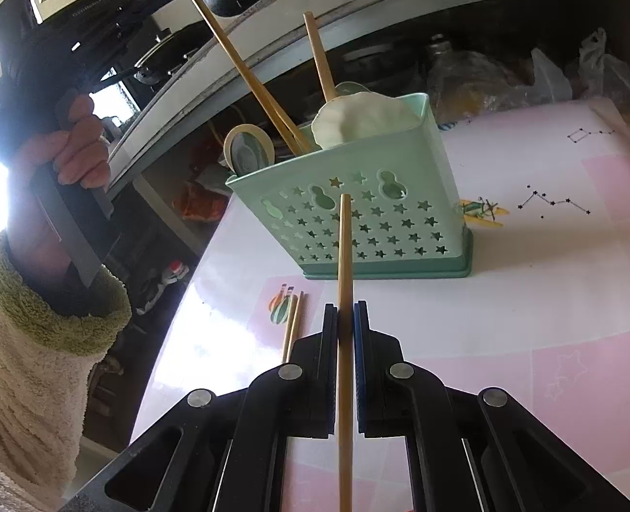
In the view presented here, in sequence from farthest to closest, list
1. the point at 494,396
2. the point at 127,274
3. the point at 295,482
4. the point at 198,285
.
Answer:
the point at 127,274 → the point at 198,285 → the point at 295,482 → the point at 494,396

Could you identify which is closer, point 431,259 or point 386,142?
point 386,142

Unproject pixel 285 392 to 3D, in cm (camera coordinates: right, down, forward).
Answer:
(-0.9, 3.7, 7.5)

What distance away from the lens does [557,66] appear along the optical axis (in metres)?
0.286

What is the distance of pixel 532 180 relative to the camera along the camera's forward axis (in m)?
0.241

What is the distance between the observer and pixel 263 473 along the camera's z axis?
4.8cm

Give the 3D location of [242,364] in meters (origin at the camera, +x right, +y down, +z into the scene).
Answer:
(-0.081, 0.118, 0.303)

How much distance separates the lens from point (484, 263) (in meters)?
0.225

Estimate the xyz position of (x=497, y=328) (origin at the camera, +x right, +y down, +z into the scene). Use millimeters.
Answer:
(132, 56, 184)

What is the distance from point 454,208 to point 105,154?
9.84 inches

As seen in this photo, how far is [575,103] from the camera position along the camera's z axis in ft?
0.854

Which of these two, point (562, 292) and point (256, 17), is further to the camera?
point (256, 17)

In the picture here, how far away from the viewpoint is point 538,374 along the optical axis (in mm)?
144

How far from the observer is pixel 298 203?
0.241m

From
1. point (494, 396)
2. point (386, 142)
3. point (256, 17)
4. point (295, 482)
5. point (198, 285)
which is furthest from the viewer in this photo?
point (198, 285)

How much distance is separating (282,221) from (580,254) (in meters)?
0.265

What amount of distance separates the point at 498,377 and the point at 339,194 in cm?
17.5

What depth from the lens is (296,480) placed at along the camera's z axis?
0.186 metres

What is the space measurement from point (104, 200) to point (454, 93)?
0.506m

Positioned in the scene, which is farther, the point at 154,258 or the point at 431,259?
the point at 154,258

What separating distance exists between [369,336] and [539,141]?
0.342 metres

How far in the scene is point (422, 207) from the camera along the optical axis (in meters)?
0.195

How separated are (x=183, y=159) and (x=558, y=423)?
3.836 feet
